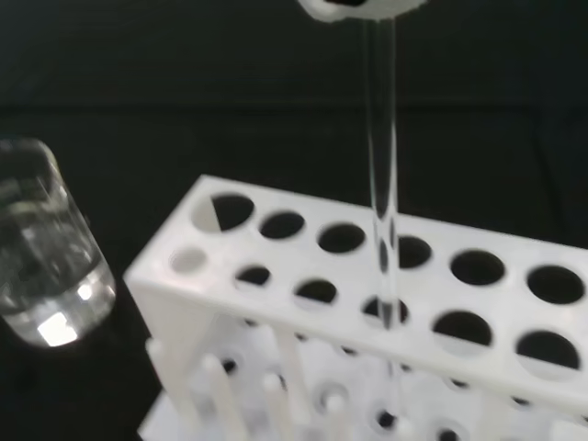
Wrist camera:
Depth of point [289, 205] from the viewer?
~26.3 cm
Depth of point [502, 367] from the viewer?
~19.1 cm
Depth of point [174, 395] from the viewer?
~25.8 cm
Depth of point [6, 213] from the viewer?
~26.8 cm
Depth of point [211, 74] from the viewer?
~53.7 cm
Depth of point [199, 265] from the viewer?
~25.2 cm
